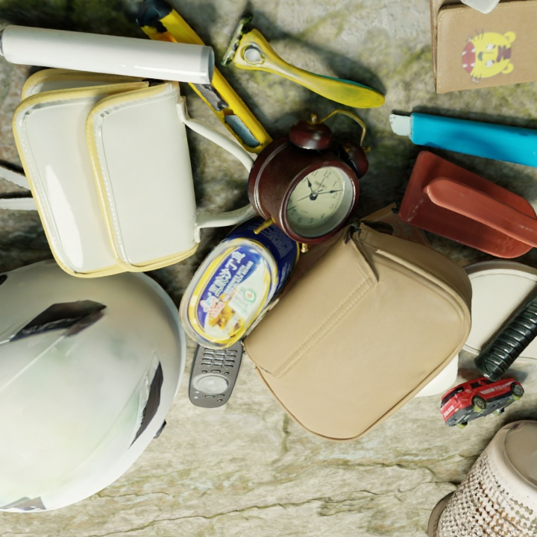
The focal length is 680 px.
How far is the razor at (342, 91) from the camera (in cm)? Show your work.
Edge pixels: (227, 47), (385, 100)
Real size across the line of sight ~ 12.8 cm
Size in pixels = sqrt((385 - 227)**2 + (100 - 47)**2) = 167 px
Depth = focal length * real size / size in pixels = 680 * 12.8 / 167 = 52.1 cm
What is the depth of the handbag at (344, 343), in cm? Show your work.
Edge pixels: (445, 256), (287, 413)
Real size across the line of sight ~ 20.0 cm
Size in pixels = sqrt((445 - 287)**2 + (413 - 256)**2) = 223 px
Depth = focal length * real size / size in pixels = 680 * 20.0 / 223 = 61.0 cm
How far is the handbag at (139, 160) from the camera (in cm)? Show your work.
Edge pixels: (22, 163), (251, 163)
Real size across the line of sight ~ 18.2 cm
Size in pixels = 251 - 22 = 229 px
Depth = focal length * real size / size in pixels = 680 * 18.2 / 229 = 54.0 cm
